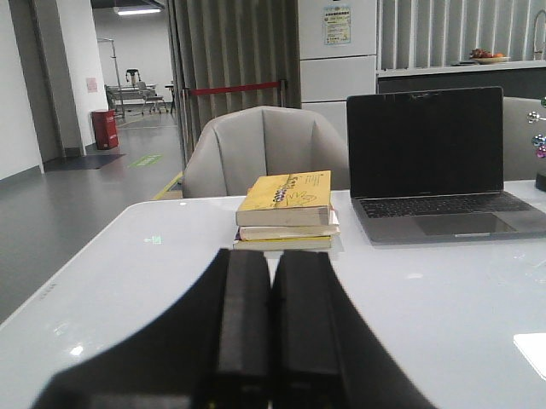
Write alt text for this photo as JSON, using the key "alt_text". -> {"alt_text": "White table with stacked books and an open laptop, seen from behind a dark gripper"}
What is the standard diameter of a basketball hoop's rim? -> A standard basketball rim is 18 inches, or about 46 cm, in diameter.
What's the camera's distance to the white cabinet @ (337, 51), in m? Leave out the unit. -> 3.03
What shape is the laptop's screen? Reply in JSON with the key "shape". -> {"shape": "rectangular"}
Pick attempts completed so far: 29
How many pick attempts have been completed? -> So far, 29 pick attempts have been completed.
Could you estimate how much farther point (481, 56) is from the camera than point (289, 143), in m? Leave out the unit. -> 1.99
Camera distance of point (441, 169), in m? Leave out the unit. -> 0.82
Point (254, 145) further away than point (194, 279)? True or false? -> True.
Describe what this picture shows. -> A dark gripper reaches over a white table that holds a small stack of books and an open laptop, with a pale chair and a large indoor space behind.
